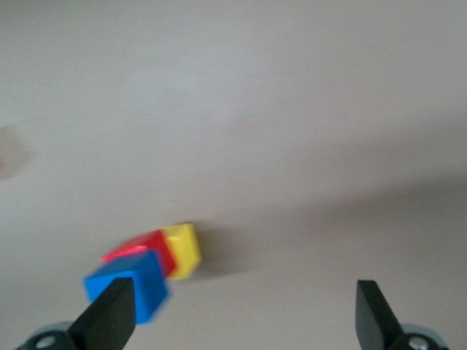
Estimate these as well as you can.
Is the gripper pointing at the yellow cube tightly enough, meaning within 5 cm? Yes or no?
no
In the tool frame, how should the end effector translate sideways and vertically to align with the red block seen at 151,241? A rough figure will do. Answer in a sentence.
The gripper should go 12 cm to the left and 6 cm down.
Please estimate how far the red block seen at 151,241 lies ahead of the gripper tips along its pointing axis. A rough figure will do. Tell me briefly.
23 cm from the fingertips.
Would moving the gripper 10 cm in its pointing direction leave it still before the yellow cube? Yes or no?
yes
